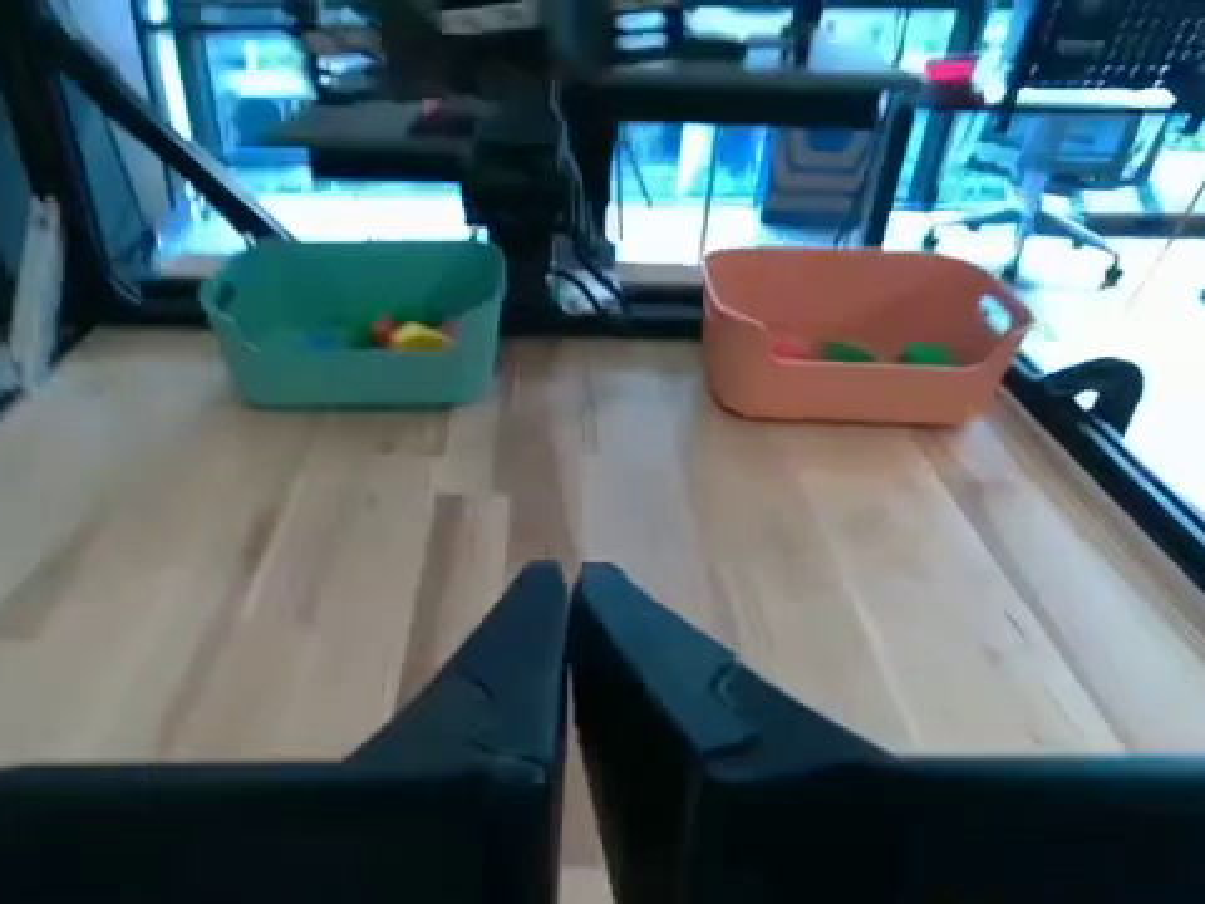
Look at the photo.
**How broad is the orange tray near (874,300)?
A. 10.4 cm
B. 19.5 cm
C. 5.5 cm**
B

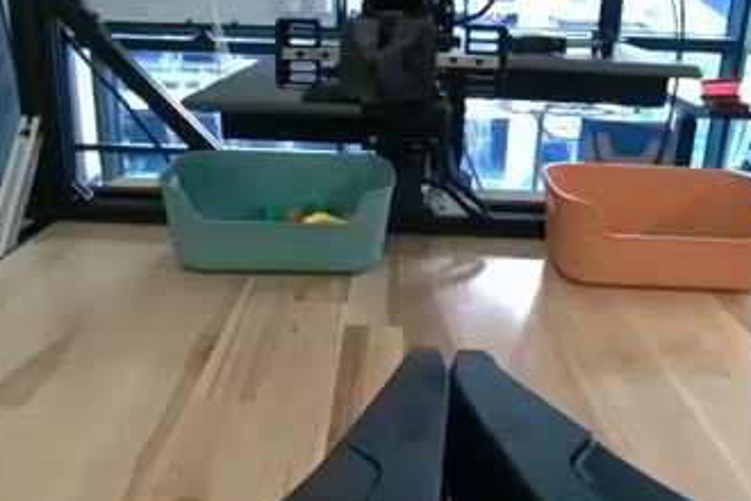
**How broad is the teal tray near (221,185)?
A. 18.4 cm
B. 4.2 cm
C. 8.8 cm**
A

